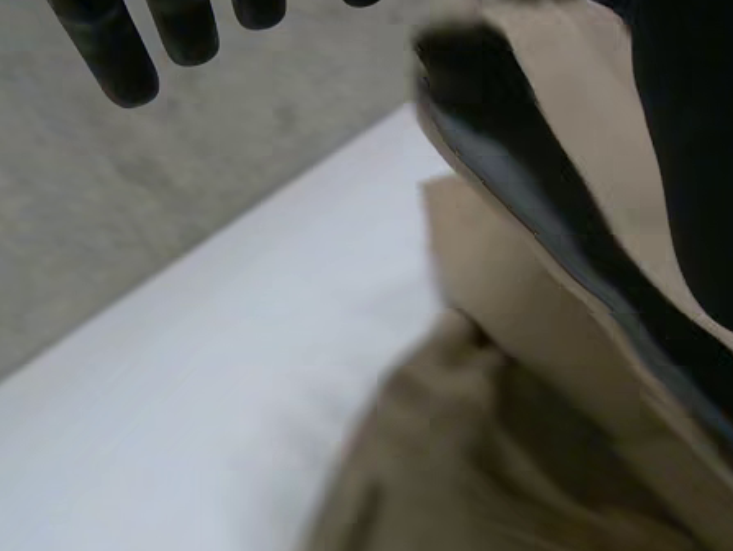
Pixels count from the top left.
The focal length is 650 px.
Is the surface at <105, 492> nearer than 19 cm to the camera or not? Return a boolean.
false
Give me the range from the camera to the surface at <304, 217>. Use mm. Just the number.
641
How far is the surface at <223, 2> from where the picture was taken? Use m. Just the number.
0.712
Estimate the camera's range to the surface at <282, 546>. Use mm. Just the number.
283
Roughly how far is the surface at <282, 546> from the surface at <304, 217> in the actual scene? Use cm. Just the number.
39.9
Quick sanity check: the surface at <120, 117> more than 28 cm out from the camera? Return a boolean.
true
